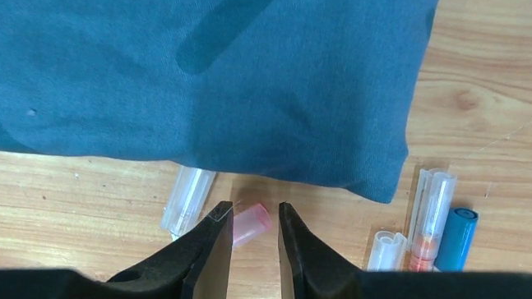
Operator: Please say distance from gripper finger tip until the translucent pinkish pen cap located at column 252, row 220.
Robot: 10 mm.
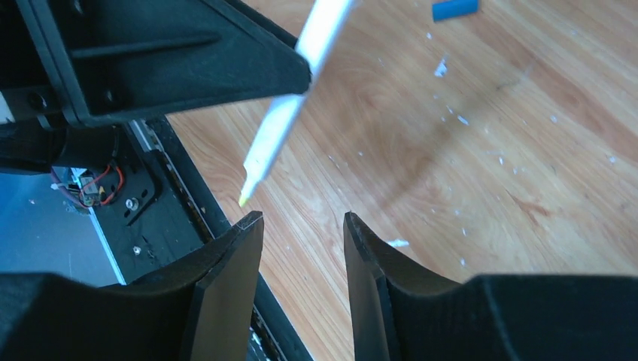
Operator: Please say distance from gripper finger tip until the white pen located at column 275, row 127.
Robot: 45 mm.
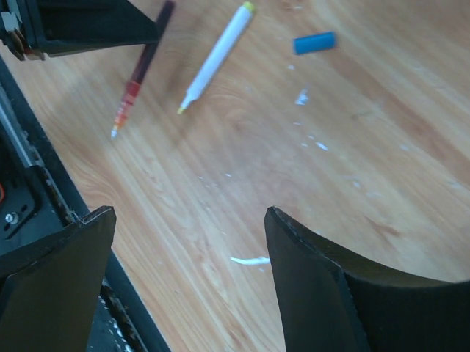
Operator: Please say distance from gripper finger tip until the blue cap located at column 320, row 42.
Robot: 182 mm.
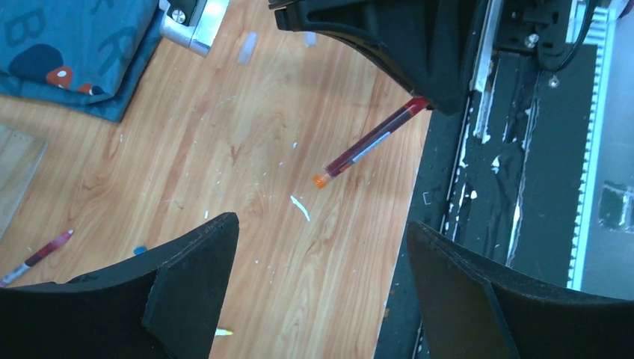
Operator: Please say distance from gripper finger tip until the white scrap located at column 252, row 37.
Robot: 332 mm.
